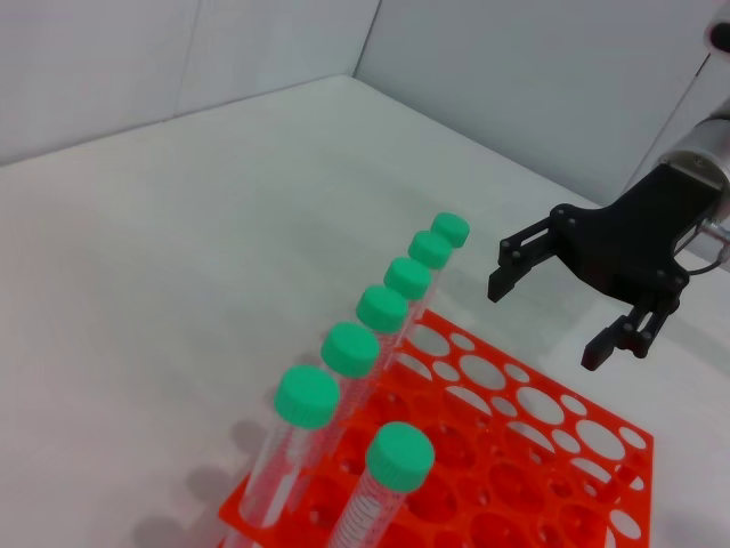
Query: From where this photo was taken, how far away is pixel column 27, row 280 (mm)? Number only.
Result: 400
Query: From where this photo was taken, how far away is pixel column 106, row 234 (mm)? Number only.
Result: 462
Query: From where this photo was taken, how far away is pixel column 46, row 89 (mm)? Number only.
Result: 491
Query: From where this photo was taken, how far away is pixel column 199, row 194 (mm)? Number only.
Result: 549
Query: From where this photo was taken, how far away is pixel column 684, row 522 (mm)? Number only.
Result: 441
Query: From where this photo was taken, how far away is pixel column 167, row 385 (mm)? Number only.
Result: 374
